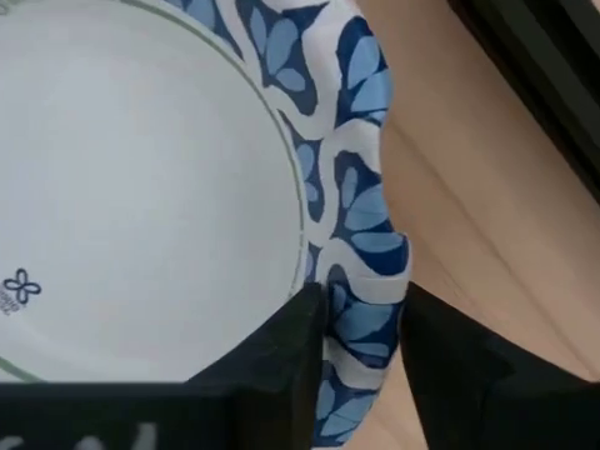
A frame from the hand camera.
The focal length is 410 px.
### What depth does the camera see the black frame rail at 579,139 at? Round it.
0.12 meters

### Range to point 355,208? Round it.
0.10 meters

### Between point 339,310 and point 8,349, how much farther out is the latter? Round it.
0.05 meters

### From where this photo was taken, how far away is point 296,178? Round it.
0.13 meters

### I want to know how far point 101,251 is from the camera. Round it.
0.15 meters

